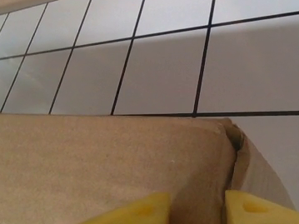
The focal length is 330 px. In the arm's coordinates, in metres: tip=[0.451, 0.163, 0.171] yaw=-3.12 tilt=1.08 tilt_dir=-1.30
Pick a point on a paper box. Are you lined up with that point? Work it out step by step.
Paper box: at (50, 161)
Spot straight below the gripper: (198, 210)
Gap right in the picture ≈ -0.060 m
Gap up in the picture ≈ 0.022 m
Picture right, in the arm's axes = (cos(yaw), sin(yaw)) = (cos(-3.12), sin(-3.12)) = (-1.000, -0.022)
Picture up, in the arm's axes = (-sin(yaw), cos(yaw)) = (0.022, -1.000)
Move = gap right × picture right + gap up × picture up = -0.060 × (-1.000, -0.022) + 0.022 × (0.022, -1.000) = (0.060, -0.021) m
Target = tip + move = (0.451, 0.163) + (0.060, -0.021) = (0.511, 0.142) m
Length of the move = √(0.060² + (-0.021)²) = 0.064 m
Lined up (within 0.02 m)? 0.064 ≥ 0.02, so no
